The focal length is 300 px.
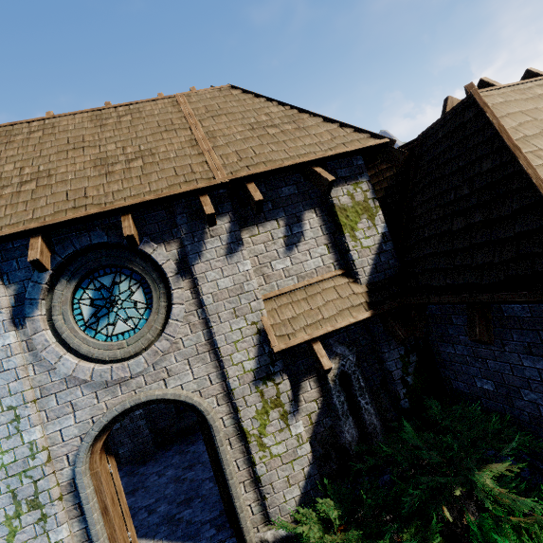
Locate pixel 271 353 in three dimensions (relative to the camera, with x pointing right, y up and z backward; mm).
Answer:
(-6, -1452, -5362)

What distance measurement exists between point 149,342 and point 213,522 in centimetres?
375

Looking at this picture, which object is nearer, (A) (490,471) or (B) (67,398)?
(A) (490,471)

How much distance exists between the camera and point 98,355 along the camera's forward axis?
4.93 meters

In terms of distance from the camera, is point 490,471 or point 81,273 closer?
point 490,471

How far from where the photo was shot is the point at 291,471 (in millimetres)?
5204

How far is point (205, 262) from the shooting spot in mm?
5295

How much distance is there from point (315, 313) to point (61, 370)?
168 inches

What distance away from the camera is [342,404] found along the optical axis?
5603 mm

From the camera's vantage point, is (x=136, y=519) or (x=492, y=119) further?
(x=136, y=519)

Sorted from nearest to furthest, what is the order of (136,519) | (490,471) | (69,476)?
(490,471), (69,476), (136,519)

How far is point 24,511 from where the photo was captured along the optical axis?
14.2ft

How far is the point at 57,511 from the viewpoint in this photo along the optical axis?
4406 millimetres

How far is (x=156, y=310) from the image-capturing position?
17.3 feet

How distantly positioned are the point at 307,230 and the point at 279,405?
326cm

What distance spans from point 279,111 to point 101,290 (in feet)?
17.4

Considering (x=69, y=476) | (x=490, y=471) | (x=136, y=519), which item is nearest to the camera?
(x=490, y=471)

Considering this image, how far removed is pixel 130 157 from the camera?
567cm

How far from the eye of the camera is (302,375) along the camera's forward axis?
18.5ft

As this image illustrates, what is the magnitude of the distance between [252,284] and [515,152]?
4.29 metres

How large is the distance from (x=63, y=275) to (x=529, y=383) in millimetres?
7381

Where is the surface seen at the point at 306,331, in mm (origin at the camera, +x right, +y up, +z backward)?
(602, -1032, -5287)

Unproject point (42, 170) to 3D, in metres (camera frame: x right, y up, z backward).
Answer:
(-4.22, 1.87, -5.42)
